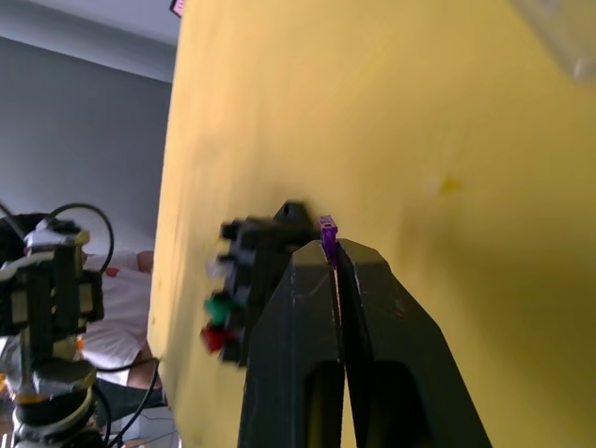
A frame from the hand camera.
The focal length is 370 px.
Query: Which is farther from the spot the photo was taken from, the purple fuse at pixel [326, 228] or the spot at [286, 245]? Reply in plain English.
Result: The spot at [286, 245] is more distant.
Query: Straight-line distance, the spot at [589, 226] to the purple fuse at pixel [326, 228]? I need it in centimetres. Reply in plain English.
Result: I'd say 6.1 centimeters.
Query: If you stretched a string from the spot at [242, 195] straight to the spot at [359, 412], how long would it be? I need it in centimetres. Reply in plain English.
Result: approx 20.9 centimeters
